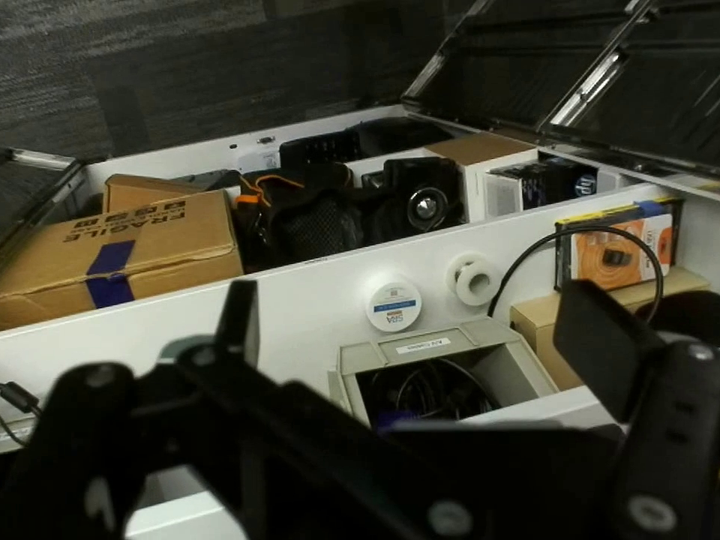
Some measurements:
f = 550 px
lens-to-surface at (428, 175) distance	92.3 cm
depth reading for the surface at (657, 130)	75.5 cm
camera depth of the surface at (267, 142)	148.1 cm
farther one between the surface at (646, 82) and the surface at (170, 200)	the surface at (170, 200)
depth reading for the surface at (247, 205)	90.8 cm
the surface at (534, 63) distance from viewpoint	106.8 cm
